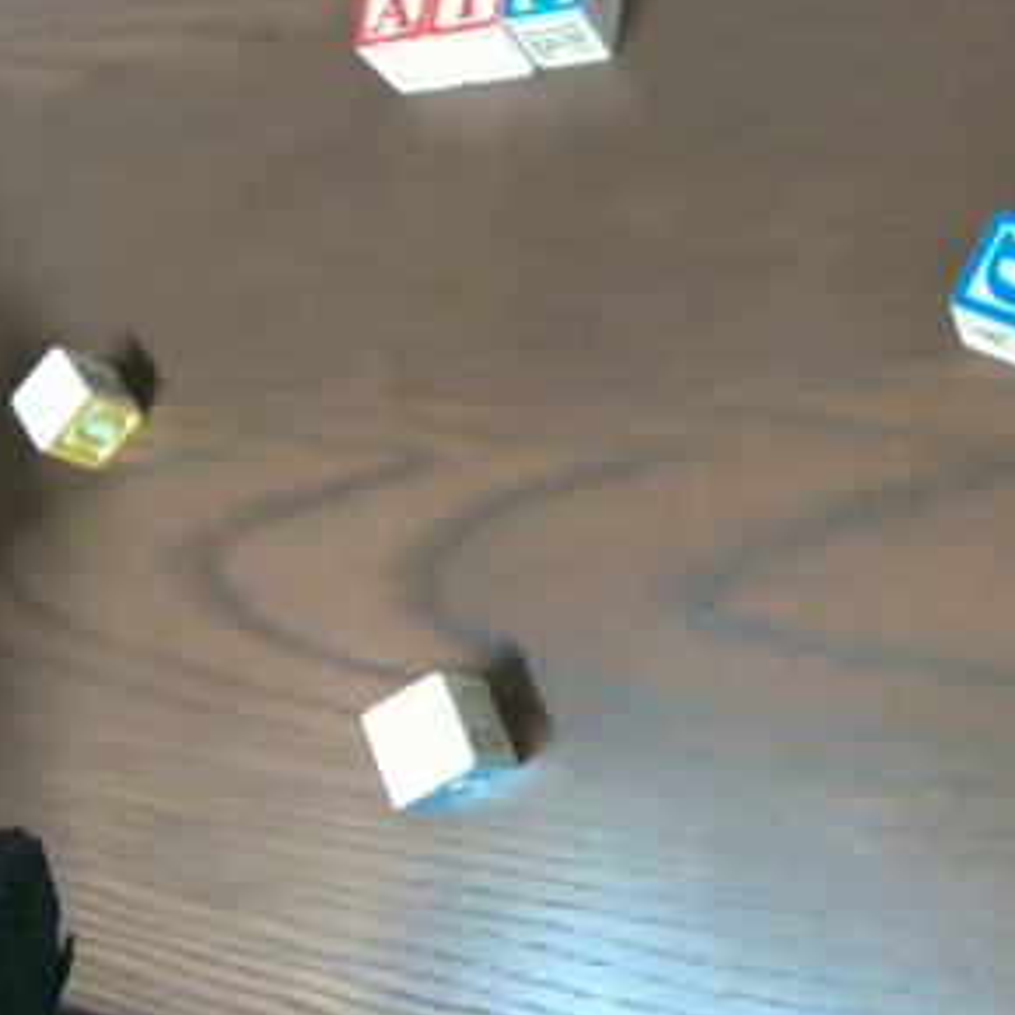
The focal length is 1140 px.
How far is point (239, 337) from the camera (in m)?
0.44
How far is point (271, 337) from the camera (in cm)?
42.9
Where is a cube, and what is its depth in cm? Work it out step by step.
Pixel: (78, 411)
Edge pixels: (36, 370), (115, 450)
Size in pixels = √((115 - 36)² + (450 - 370)²) = 112 px
Physical size ≈ 4.1 cm
Distance from the camera = focal length · physical size / size in pixels = 1140 · 4.1 / 112 = 41.7 cm
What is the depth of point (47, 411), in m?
0.43
